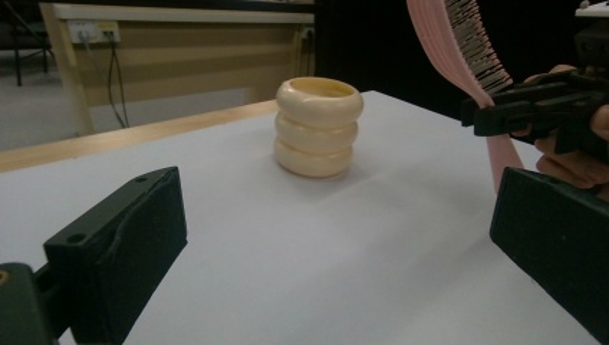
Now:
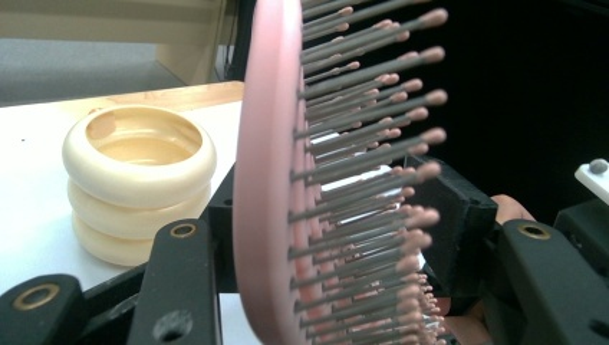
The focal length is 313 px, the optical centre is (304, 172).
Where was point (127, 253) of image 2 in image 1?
[316, 165]
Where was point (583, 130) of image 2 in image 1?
out of view
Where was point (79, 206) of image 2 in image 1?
[289, 134]
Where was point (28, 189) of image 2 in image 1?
[240, 145]
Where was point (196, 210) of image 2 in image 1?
[354, 136]
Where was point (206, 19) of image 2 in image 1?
[285, 59]
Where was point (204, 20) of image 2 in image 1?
[284, 61]
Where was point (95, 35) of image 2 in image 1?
[205, 86]
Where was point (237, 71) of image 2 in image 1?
hidden
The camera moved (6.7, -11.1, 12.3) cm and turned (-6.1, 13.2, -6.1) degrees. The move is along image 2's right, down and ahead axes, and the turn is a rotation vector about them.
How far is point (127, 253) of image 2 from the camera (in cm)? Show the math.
Match in image 1: (316, 165)
Lens distortion: small
With the camera's turn undone = (316, 165) rotated by (6.1, -13.2, 6.1) degrees = (246, 128)
Disparity in y = 128 - 253 = -125 px
Pixels from centre = 128 - 172 = -44 px
Depth = (focal length * move down - pixels from centre * move ahead) / disparity = (313 * (-11.1) - (-44) * 12.3) / (-125) = (-3474.3 - (-541.2)) / (-125) = -2933.1 / (-125) = 23.5 cm
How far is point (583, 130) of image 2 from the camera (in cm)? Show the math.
Match in image 1: out of view, so can't triangulate
Depth ~ 86.8 cm
